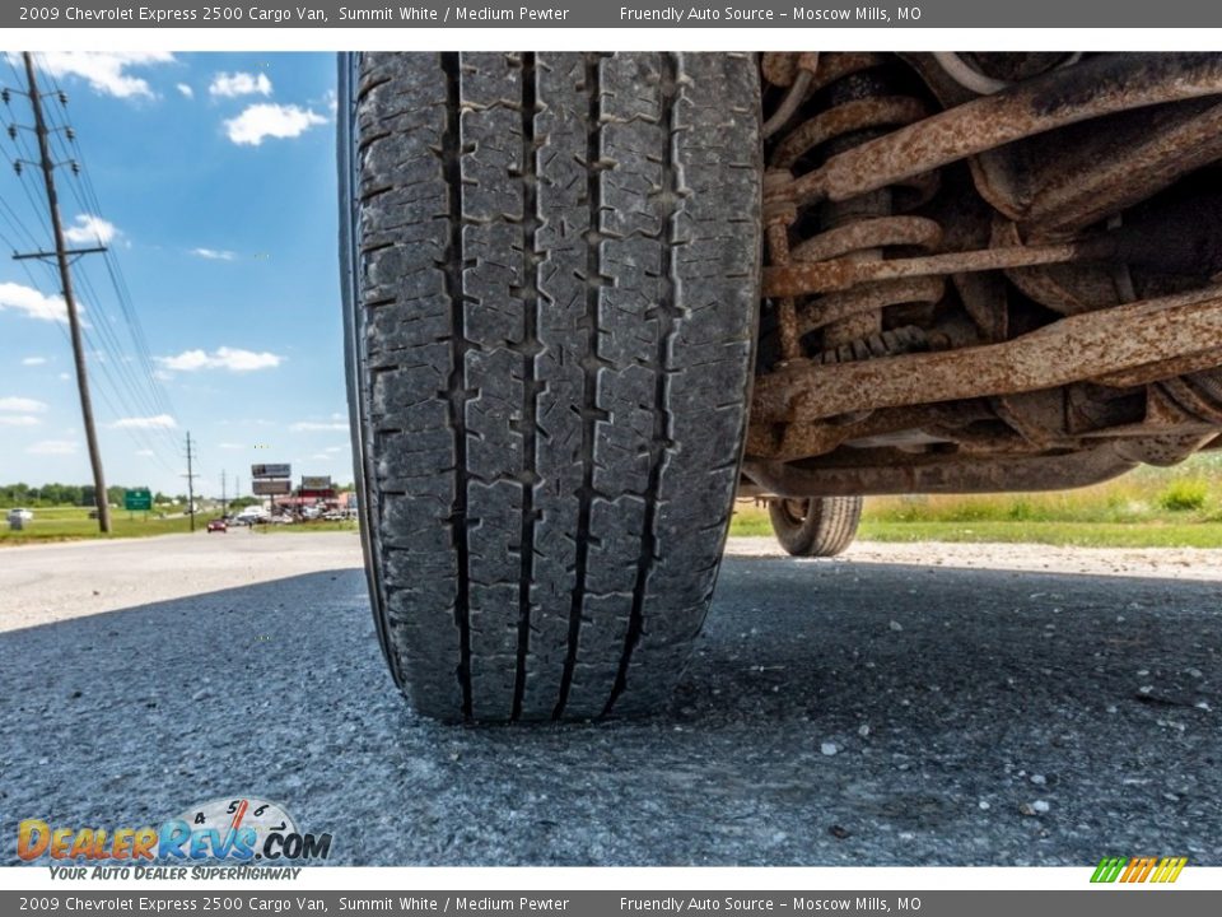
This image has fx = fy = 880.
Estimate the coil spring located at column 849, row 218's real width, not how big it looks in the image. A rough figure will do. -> 5 in or so.
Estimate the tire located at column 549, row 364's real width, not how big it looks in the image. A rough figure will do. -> It's about 10 in across.
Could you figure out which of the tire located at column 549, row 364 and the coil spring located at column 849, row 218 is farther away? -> The coil spring is further.
